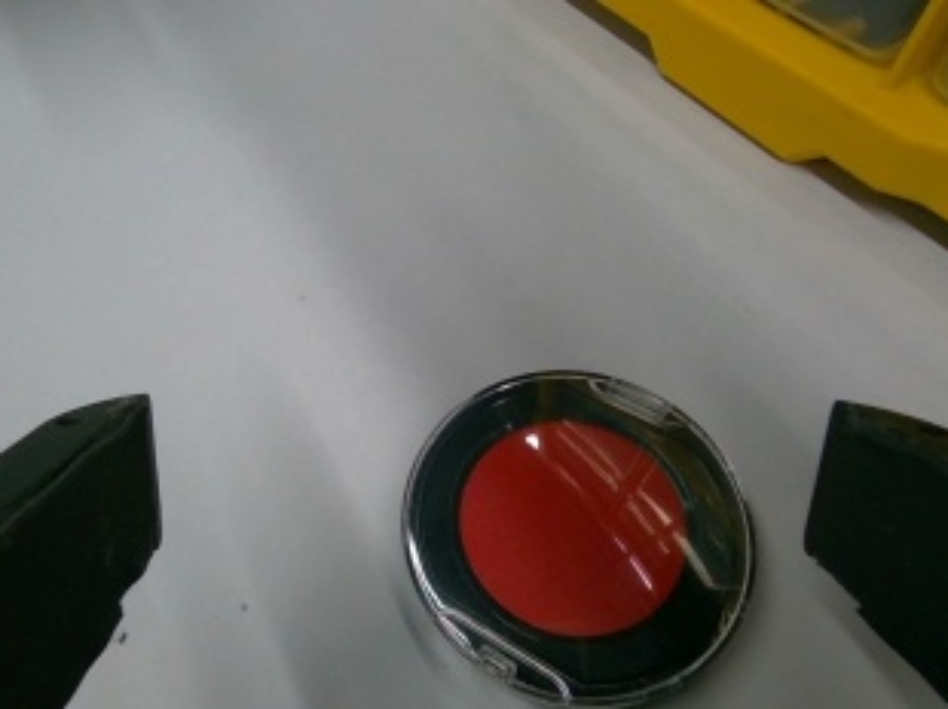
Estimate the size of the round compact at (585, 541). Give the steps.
Physical size ≈ 6.1 cm
Endpoints: (419, 458), (739, 618)
Size in pixels = √((739 − 419)² + (618 − 458)²) = 358 px
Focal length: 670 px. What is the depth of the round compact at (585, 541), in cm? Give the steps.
Depth = focal length × physical size ÷ size in pixels = 670 × 6.1 ÷ 358 = 11.4 cm
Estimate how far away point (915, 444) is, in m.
0.068
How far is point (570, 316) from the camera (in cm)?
15.4
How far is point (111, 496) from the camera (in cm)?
7.9
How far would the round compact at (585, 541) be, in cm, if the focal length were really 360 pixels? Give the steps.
Depth = focal length × physical size ÷ size in pixels = 360 × 6.1 ÷ 358 = 6.1 cm
